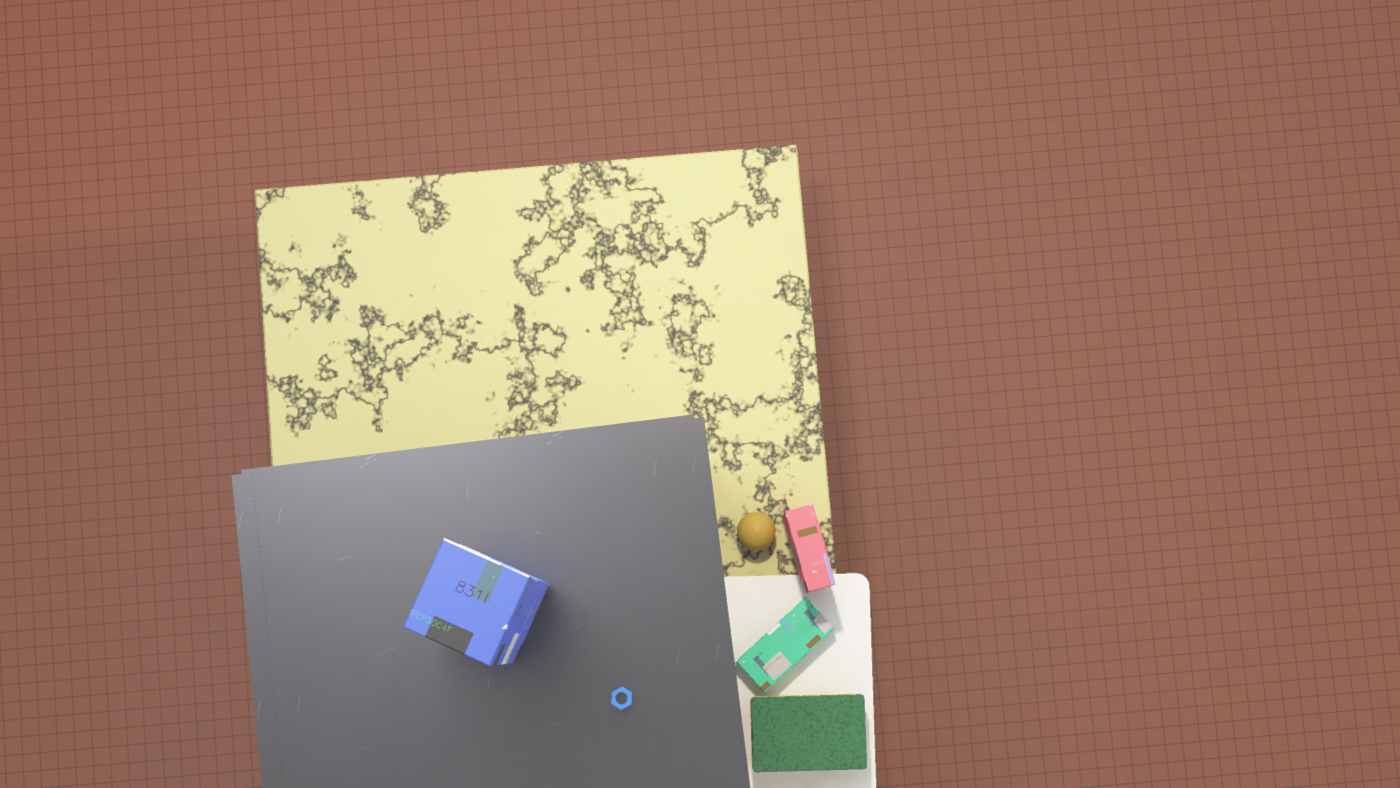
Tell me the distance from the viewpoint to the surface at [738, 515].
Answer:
~2.13 m.
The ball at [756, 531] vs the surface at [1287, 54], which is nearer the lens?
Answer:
The ball at [756, 531].
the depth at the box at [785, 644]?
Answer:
~2.10 m.
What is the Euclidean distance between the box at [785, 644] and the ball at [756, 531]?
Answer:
~0.12 m.
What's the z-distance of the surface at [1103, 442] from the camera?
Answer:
~2.99 m.
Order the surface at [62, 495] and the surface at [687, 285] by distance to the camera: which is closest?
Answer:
The surface at [687, 285].
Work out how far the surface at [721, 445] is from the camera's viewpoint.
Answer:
~2.14 m.
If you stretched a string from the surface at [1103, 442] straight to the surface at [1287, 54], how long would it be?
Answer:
~0.64 m.
